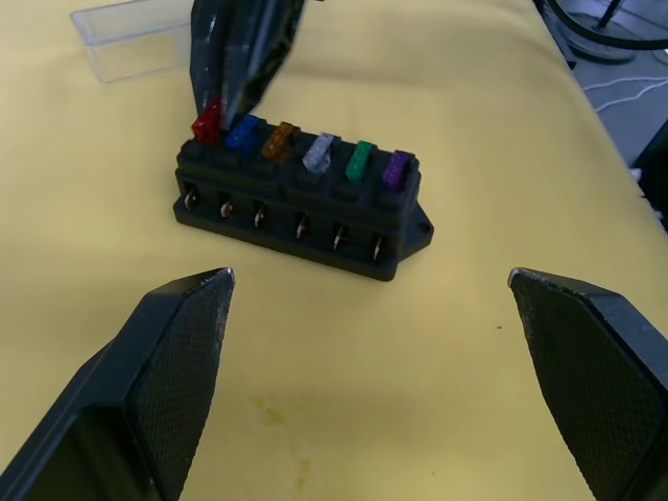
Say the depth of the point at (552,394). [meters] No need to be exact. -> Roughly 0.08 m.
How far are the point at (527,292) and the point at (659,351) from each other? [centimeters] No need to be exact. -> It's about 3 cm.
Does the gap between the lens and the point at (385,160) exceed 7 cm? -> Yep
